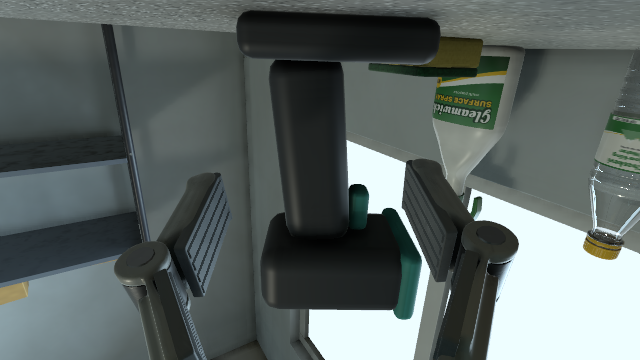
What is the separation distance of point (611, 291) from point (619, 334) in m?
0.067

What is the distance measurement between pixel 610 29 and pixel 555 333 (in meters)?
0.599

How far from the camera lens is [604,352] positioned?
0.517 meters

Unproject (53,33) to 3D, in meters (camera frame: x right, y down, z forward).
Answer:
(-0.886, -0.487, 1.084)

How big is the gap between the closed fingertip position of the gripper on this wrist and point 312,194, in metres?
0.049

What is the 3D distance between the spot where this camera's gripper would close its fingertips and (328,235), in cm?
6.5

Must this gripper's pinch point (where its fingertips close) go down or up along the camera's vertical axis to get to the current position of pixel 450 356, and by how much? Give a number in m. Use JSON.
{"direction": "down", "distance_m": 0.032}

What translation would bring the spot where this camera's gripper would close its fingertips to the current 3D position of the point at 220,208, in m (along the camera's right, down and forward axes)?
(-0.038, 0.003, -0.005)

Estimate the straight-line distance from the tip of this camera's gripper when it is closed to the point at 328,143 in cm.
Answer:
4.8

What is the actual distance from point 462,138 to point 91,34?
1.290 m

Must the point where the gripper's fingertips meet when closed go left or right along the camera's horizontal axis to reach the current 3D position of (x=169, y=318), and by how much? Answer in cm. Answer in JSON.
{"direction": "left", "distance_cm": 3.5}

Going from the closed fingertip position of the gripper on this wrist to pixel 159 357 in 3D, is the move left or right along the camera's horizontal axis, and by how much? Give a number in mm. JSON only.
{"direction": "left", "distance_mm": 36}

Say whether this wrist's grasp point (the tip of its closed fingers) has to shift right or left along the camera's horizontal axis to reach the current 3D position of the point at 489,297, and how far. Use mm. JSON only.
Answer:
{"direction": "right", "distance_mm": 47}

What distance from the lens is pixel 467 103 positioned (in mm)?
425

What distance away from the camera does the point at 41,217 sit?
123.3 cm

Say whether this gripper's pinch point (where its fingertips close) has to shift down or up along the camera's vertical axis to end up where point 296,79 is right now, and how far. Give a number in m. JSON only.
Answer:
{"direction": "up", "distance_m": 0.058}

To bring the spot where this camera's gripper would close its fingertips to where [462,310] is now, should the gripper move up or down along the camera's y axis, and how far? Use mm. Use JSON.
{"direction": "down", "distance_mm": 23}

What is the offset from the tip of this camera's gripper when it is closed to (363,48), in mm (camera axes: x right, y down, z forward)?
(21, -66, 7)

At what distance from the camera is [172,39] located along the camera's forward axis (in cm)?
126.9

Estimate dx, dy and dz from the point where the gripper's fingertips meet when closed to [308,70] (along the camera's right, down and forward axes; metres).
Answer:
(-0.004, -0.062, 0.025)
